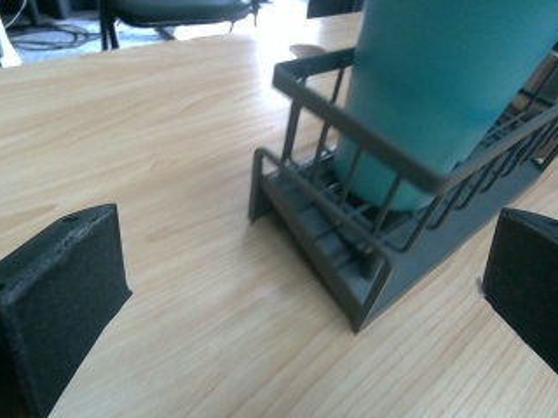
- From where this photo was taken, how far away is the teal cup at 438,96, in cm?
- 14.5cm
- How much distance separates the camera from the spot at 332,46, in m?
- 0.473m
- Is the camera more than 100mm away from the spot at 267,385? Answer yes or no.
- Yes
